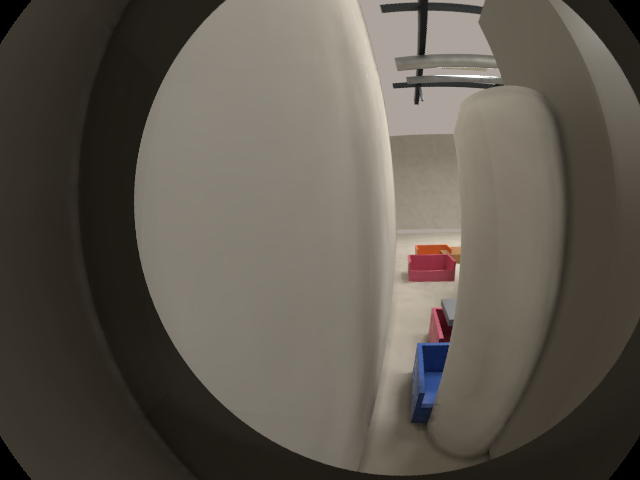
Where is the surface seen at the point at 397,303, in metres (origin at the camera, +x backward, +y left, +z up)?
(-2.416, -0.887, -0.726)

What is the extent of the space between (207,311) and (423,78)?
5.62m

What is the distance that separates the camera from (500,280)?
0.49m

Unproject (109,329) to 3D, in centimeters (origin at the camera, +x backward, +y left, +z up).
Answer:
(-2.3, 3.4, -1.4)

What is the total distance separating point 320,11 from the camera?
0.777 feet

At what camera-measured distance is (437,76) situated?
3594mm

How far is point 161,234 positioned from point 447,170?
11423mm

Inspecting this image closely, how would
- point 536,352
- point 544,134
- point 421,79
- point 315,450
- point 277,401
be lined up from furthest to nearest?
point 421,79
point 536,352
point 544,134
point 315,450
point 277,401

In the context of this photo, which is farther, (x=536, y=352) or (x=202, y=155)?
(x=536, y=352)

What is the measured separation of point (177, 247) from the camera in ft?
0.23

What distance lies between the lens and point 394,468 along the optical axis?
585mm

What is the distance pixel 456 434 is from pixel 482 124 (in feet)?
3.77

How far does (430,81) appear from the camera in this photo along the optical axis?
12.230 ft

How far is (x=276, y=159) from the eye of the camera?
0.14 metres

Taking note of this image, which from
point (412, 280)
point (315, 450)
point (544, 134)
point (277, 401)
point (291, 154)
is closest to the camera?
point (277, 401)

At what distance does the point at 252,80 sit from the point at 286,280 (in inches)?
5.19

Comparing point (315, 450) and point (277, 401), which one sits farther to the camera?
point (315, 450)

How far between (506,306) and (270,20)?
0.77 metres

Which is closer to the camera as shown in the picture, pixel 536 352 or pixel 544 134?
pixel 544 134

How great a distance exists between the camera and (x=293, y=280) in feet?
0.53

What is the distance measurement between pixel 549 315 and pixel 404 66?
195.67 inches

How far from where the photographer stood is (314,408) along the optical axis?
0.19m

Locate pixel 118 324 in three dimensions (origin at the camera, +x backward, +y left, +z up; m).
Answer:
(-0.020, 0.026, -0.011)
